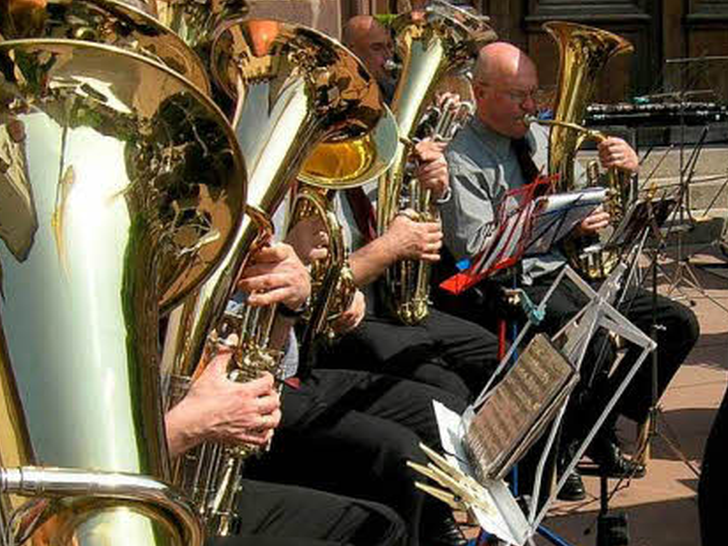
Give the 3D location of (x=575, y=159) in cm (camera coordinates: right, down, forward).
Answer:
(88, -47, 565)

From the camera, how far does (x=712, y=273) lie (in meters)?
8.10

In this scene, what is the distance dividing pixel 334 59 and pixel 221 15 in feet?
3.15

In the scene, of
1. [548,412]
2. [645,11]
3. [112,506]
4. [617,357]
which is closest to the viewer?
[112,506]

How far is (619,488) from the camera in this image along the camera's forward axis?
14.4 feet

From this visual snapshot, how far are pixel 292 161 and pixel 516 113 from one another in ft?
7.26

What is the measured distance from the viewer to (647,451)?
506 centimetres

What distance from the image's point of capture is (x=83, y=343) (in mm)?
1340

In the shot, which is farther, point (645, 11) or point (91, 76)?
point (645, 11)

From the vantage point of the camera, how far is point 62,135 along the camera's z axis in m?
1.48

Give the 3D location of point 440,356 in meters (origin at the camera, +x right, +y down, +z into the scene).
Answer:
(0.27, 0.29, 4.72)

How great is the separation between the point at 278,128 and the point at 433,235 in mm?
1398

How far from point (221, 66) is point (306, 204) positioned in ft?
1.85

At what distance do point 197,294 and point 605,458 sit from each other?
0.95m

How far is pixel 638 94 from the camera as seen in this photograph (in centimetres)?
907

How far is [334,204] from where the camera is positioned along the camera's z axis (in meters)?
4.18

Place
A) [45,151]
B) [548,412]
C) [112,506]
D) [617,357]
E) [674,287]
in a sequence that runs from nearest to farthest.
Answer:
[112,506] → [45,151] → [548,412] → [617,357] → [674,287]

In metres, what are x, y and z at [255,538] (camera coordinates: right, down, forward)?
(-0.22, 0.54, 2.78)

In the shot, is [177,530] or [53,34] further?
[53,34]

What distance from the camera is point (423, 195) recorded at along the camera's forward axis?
4.68m

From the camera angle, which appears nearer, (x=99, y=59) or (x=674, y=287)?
(x=99, y=59)

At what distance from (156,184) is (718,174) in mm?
8209

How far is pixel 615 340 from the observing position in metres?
3.18
